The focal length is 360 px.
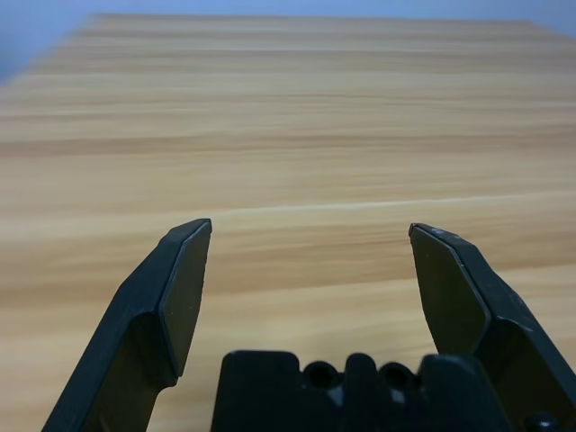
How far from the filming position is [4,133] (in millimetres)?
414

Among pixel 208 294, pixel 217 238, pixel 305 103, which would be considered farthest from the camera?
pixel 305 103

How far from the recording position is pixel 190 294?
0.101 metres

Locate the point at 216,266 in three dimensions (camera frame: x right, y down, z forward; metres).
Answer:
(-0.053, 0.035, 0.262)

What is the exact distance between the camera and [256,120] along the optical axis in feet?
1.505

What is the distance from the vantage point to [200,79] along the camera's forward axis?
568 mm

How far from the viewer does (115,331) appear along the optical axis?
72mm

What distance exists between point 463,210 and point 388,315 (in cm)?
14.8

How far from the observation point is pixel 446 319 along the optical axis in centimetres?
9.5

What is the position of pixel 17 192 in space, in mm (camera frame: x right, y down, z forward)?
(-251, -26, 325)

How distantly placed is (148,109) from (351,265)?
367 millimetres

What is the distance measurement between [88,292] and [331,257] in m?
0.173

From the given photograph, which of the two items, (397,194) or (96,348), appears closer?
(96,348)

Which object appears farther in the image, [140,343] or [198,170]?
[198,170]

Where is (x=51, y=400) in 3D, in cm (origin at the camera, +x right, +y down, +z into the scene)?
(-12.4, 9.5, 18.4)

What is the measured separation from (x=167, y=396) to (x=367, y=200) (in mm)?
227

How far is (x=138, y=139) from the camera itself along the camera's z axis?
0.411m

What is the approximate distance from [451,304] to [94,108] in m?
0.518

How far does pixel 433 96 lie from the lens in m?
0.539

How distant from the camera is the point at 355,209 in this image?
318 mm

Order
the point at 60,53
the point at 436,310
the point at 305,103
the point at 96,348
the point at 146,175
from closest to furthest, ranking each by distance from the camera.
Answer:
the point at 96,348, the point at 436,310, the point at 146,175, the point at 305,103, the point at 60,53

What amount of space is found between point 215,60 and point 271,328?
0.567 m

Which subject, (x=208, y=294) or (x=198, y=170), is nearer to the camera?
(x=208, y=294)
